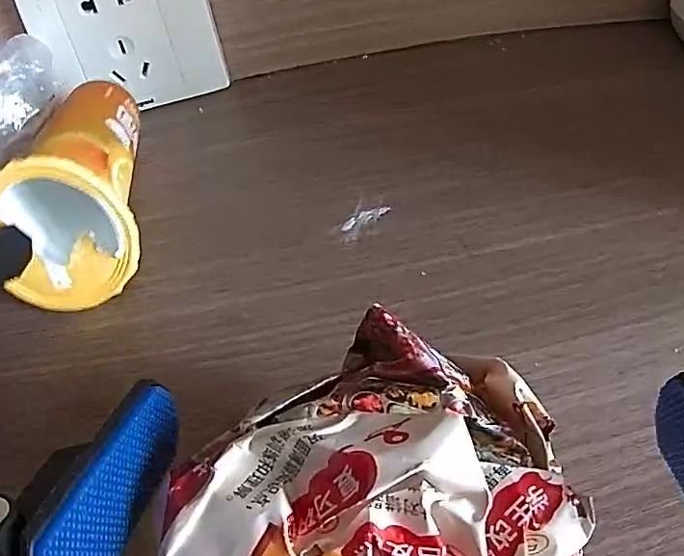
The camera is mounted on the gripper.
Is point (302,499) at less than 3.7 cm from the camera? no
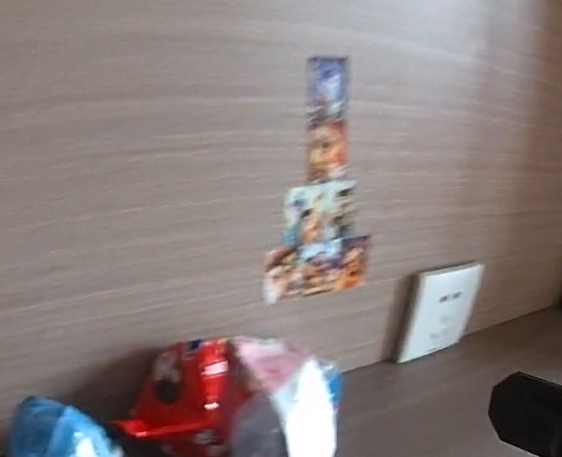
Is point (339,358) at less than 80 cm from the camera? yes
